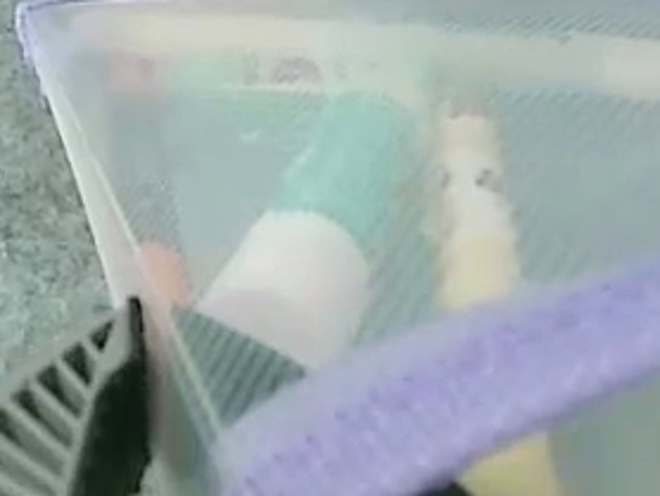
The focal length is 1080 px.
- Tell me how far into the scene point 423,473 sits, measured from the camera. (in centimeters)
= 9.5
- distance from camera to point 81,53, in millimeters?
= 234
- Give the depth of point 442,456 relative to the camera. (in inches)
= 3.8
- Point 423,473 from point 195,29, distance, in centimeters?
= 16.6
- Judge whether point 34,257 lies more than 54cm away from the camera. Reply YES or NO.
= NO
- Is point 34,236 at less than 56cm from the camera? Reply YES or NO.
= YES
